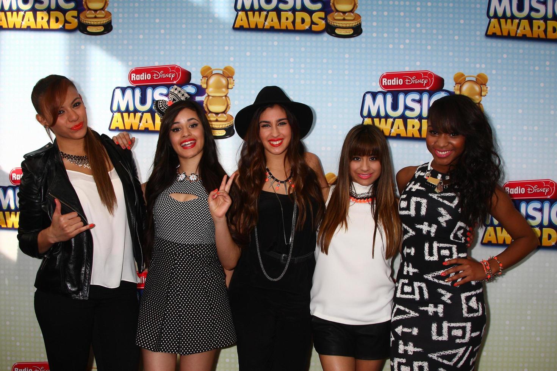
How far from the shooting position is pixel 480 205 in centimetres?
215

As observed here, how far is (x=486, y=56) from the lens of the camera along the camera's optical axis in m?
3.12

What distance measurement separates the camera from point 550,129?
312cm

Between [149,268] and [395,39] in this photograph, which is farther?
[395,39]

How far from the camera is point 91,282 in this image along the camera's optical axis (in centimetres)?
220

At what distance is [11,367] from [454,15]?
182 inches

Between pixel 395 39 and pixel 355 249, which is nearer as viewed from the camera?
pixel 355 249

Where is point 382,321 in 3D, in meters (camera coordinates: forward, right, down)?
(2.25, 0.59, 0.77)

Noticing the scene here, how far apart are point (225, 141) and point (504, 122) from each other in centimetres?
222

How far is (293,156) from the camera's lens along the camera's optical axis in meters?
2.60

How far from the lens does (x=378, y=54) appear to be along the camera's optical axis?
10.3ft

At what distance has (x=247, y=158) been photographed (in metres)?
2.60

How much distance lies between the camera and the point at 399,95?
10.2 ft

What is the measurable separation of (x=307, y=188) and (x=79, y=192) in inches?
51.6

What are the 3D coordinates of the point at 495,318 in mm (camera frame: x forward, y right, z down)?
(3201, 1742, 1071)

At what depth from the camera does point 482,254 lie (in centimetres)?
318

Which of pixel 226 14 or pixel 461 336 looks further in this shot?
pixel 226 14

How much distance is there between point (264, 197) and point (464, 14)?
2190 millimetres

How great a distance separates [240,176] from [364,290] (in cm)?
103

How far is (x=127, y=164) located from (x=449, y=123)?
6.23 ft

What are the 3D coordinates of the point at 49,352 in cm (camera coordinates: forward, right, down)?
(216, -124, 90)
